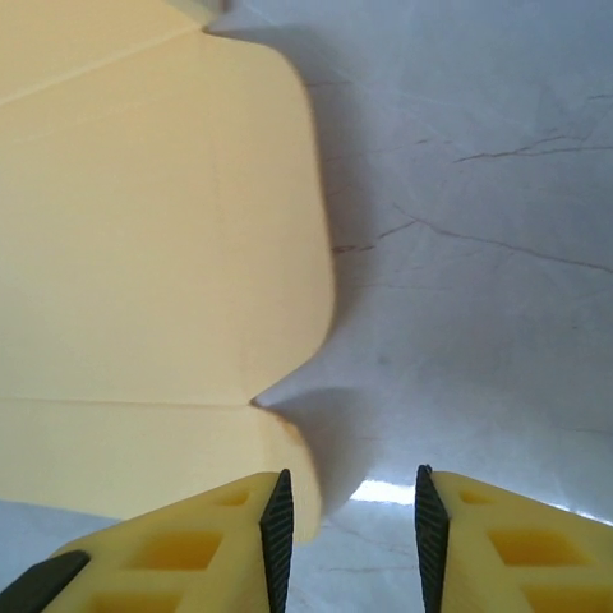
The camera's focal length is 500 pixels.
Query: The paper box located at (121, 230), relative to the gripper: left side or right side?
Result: left
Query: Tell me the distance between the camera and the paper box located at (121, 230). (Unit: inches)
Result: about 6.1 inches
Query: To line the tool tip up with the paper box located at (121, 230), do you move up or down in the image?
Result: up
